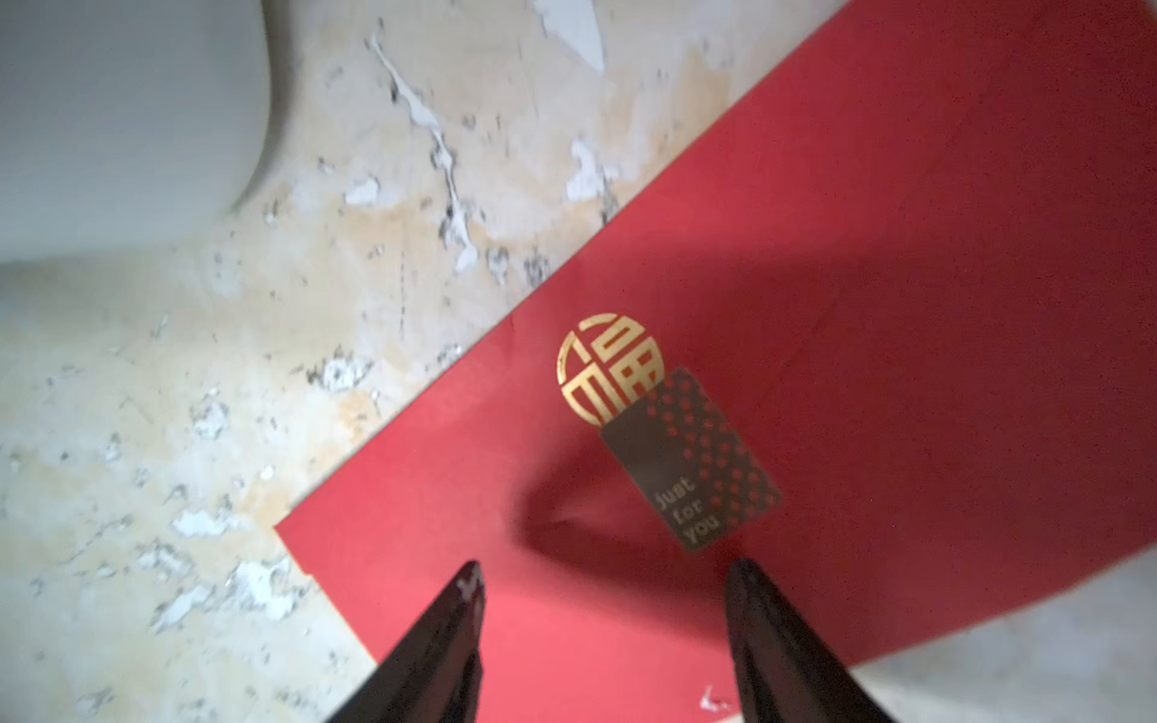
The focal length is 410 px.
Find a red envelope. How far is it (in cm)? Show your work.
Pixel: (908, 251)
Endpoints: (638, 197), (1015, 610)
Apparent size = √((1015 - 638)² + (610 - 197)²) = 559 px
Actual size ≈ 11.4 cm
Depth = focal length · actual size / apparent size = 410 · 11.4 / 559 = 8.4 cm
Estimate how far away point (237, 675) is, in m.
0.146
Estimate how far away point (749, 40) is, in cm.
7.9
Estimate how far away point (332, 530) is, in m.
0.123
